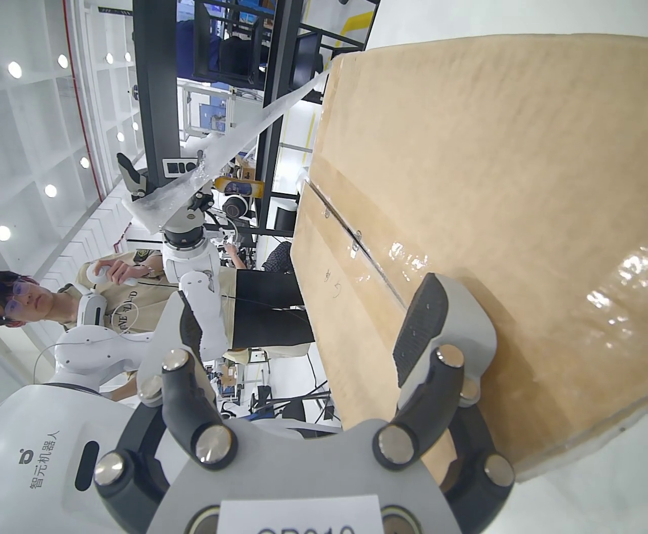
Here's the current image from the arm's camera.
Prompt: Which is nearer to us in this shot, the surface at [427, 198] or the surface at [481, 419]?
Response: the surface at [481, 419]

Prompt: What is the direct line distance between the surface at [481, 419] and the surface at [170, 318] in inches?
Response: 4.6 inches

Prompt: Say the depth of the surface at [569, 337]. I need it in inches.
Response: 2.7 inches

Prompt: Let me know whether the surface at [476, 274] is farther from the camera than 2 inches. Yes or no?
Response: yes

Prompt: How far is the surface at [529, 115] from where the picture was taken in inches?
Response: 3.0 inches

